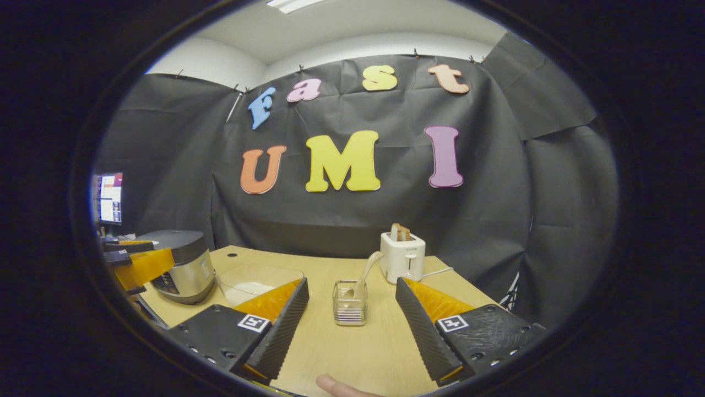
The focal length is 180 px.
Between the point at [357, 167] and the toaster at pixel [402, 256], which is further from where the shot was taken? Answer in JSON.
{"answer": "point at [357, 167]"}
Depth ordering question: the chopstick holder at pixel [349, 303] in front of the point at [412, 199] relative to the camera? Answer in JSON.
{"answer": true}
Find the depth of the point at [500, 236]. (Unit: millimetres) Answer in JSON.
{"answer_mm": 611}
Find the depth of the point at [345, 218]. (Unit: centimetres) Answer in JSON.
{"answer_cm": 78.8}
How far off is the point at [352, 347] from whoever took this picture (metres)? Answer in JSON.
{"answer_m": 0.258}
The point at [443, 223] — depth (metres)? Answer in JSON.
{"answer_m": 0.700}
